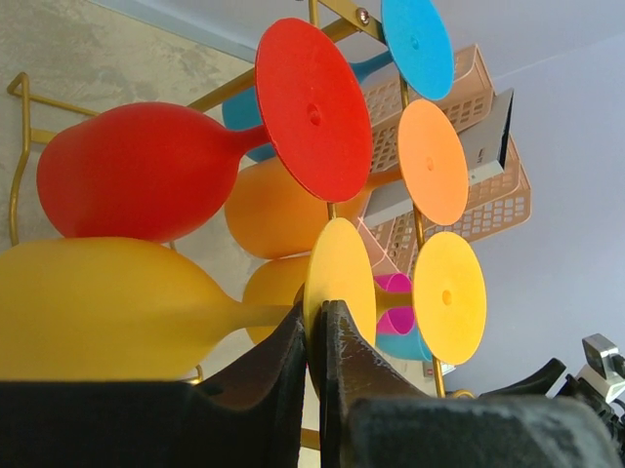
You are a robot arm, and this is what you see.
In three-dimensional space, how far apart are the point at (539, 19) and the point at (558, 52)?
=> 19.3 cm
Could you figure out which of the point at (601, 412) and the point at (532, 129) is farther away?
=> The point at (532, 129)
The point at (539, 19) — depth?
=> 67.2 cm
Could you work out the distance between the point at (532, 129) and the point at (325, 114)?
=> 86.9 cm
For this image, is the camera closer to the point at (558, 52) or not, when compared with the point at (111, 175)? Answer yes or no.
=> No
How far is the point at (325, 114) from where the picture was taken?
=> 17.0 cm
How far is the point at (151, 72) from where the picture was taken?
=> 50.9 cm
Not the pixel distance, the real one: how far is the point at (111, 175) from the point at (151, 72)?
=> 34.9 cm
